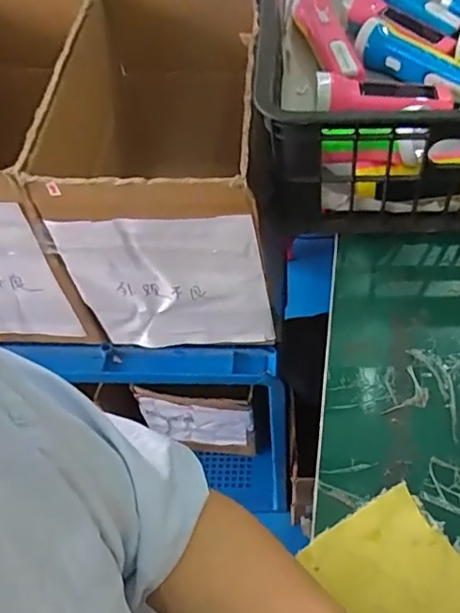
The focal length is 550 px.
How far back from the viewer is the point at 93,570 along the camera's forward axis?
0.230 metres

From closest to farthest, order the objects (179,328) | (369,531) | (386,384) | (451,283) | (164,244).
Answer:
(369,531)
(386,384)
(451,283)
(164,244)
(179,328)

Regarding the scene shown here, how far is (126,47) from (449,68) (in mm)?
423

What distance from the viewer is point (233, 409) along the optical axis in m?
1.010

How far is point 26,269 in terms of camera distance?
645 millimetres

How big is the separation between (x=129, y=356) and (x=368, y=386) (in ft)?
1.240

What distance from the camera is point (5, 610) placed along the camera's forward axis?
18.3cm

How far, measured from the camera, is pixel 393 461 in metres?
0.416

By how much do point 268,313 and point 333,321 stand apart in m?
0.159

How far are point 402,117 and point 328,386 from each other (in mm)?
237

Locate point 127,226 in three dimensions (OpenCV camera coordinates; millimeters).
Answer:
(-96, -74, 577)

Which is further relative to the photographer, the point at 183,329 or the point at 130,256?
the point at 183,329

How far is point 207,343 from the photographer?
722mm

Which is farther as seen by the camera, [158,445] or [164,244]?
[164,244]

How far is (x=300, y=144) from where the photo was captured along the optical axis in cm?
51.4

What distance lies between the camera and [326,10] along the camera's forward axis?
0.749 m

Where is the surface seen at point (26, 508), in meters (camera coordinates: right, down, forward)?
(-0.074, 0.076, 0.208)

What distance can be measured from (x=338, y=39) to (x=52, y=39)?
0.387 meters

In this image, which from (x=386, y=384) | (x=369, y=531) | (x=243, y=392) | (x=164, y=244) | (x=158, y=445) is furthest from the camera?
(x=243, y=392)

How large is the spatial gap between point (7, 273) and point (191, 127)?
0.371m

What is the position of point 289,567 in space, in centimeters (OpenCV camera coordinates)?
(3.6, 15.8, 31.0)

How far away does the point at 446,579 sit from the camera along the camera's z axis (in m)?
0.353

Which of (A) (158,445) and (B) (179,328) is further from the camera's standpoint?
(B) (179,328)
